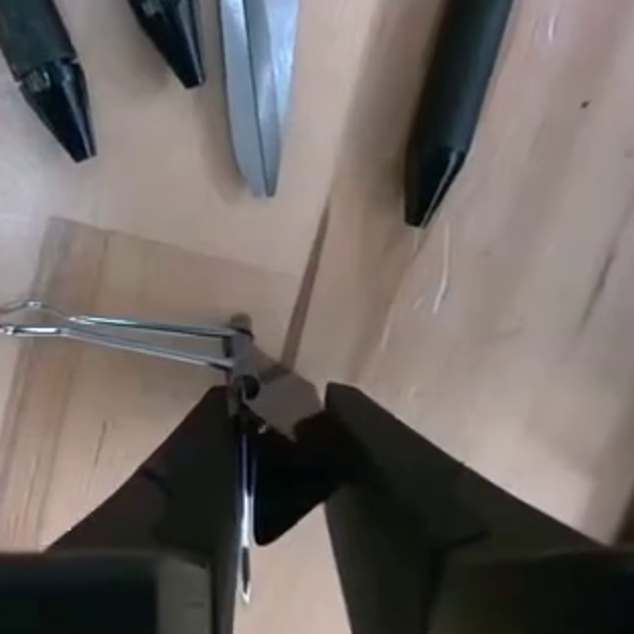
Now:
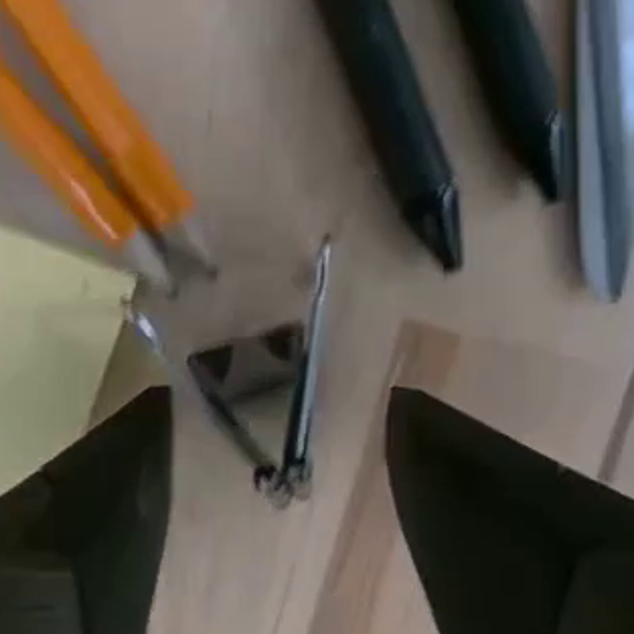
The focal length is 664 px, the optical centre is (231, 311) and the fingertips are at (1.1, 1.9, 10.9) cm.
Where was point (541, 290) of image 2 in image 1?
[200, 187]
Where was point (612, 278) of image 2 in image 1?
[267, 174]
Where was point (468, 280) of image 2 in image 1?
[117, 175]
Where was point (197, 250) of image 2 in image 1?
out of view
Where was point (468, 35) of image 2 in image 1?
out of view
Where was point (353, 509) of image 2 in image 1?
[15, 401]
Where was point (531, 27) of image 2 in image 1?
out of view
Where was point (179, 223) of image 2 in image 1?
out of view
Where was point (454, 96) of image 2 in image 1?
out of view
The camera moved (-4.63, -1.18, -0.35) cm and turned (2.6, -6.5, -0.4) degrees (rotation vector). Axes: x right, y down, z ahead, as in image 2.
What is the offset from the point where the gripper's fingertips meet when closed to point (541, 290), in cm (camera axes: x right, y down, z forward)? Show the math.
Match in image 1: (200, 187)
Lens distortion: small
Corrected for the turn = (200, 187) rotated by (-2.6, 6.5, 0.4) degrees = (276, 218)
Shift in x = 276 - 541 = -265 px
Pixels from centre = 276 - 231 = 45 px
Depth = (focal length * move right - pixels from centre * move ahead) / shift = (664 * (-4.63) - 45 * (-0.35)) / (-265) = (-3074.32 - (-15.75)) / (-265) = -3058.57 / (-265) = 11.5 cm
Right of the camera = (x - centre x) * depth / focal length = (541 - 231) * 11.5 / 664 = 5.4 cm
Down from the camera = (y - centre y) * depth / focal length = (290 - 311) * 11.5 / 664 = -0.4 cm
Offset = (right, down, depth) - fingertips = (5.4, -0.4, 11.5) - (1.1, 1.9, 10.9) = (4.3, -2.3, 0.6) cm
Between the fingers? no
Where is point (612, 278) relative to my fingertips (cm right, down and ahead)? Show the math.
Match in image 1: (267, 174)
Lens distortion: small
Corrected for the turn = (267, 174) rotated by (-2.6, 6.5, 0.4) degrees = (344, 204)
Shift in x = 344 - 612 = -268 px
Pixels from centre = 344 - 231 = 113 px
Depth = (focal length * move right - pixels from centre * move ahead) / shift = (664 * (-4.63) - 113 * (-0.35)) / (-268) = (-3074.32 - (-39.55)) / (-268) = -3034.77 / (-268) = 11.3 cm
Right of the camera = (x - centre x) * depth / focal length = (612 - 231) * 11.3 / 664 = 6.5 cm
Down from the camera = (y - centre y) * depth / focal length = (278 - 311) * 11.3 / 664 = -0.6 cm
Offset = (right, down, depth) - fingertips = (6.5, -0.6, 11.3) - (1.1, 1.9, 10.9) = (5.4, -2.5, 0.4) cm
Between the fingers? no
